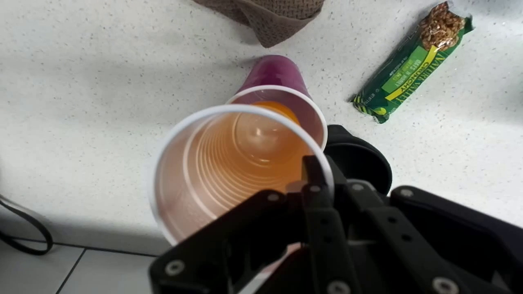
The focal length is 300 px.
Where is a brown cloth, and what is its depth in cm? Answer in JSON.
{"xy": [276, 17], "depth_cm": 25.3}
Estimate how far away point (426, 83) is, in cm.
33.5
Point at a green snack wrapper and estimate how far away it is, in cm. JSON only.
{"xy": [429, 45], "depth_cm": 28.8}
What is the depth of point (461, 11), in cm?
28.8
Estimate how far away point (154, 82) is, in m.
0.360
